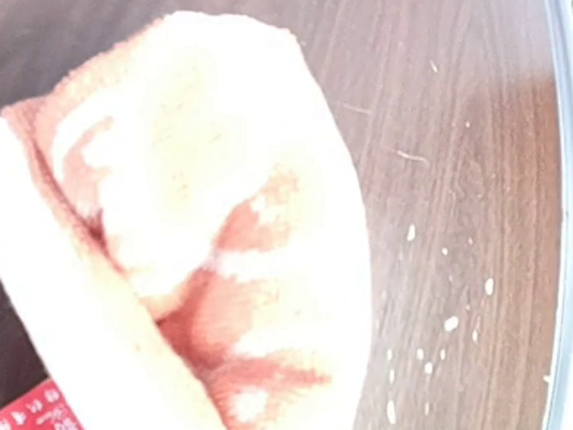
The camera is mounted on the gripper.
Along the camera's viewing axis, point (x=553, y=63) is 12.4 in out.
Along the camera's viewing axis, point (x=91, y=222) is 2.9 in out.
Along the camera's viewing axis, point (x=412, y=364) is 7.0 in out.
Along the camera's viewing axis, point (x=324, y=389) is 2.9 in out.
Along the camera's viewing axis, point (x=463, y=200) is 8.5 in out.
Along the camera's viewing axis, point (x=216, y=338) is 3.0 in out.
